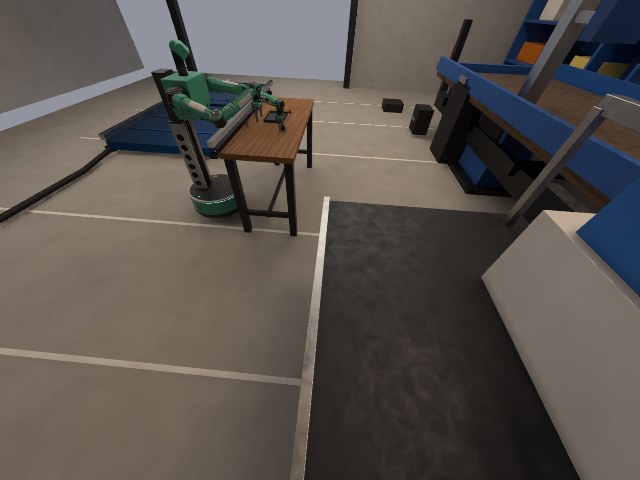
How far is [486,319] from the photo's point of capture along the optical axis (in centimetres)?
85.8

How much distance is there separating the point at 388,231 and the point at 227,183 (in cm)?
213.2

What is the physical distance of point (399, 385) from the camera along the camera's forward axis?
2.295 ft

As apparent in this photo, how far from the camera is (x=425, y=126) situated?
4280mm

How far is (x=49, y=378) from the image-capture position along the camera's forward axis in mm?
1490

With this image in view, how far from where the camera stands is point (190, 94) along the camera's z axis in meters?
1.799

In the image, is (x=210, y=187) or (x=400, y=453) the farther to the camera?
(x=210, y=187)

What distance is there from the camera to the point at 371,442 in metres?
0.606

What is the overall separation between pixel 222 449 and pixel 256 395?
291 millimetres

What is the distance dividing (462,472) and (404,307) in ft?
1.468

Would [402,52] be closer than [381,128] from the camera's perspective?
No

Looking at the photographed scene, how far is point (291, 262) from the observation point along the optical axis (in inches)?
87.21

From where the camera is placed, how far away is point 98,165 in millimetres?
3344

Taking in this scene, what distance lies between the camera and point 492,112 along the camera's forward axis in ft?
8.443

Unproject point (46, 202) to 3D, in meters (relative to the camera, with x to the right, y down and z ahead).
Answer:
(-3.259, -0.447, 2.724)

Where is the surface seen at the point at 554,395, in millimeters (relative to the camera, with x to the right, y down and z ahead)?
(665, 441, 648)

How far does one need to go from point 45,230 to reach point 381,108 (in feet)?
20.608

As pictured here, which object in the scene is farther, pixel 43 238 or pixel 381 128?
pixel 381 128

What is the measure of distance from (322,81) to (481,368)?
8.615 meters

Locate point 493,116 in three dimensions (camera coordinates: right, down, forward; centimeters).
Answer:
(193.6, -137.8, 255.1)

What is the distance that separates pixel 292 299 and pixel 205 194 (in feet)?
4.989

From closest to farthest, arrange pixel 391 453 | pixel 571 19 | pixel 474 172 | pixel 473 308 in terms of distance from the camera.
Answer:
1. pixel 391 453
2. pixel 473 308
3. pixel 571 19
4. pixel 474 172

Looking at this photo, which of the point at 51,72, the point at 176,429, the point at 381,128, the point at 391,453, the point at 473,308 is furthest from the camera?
the point at 51,72
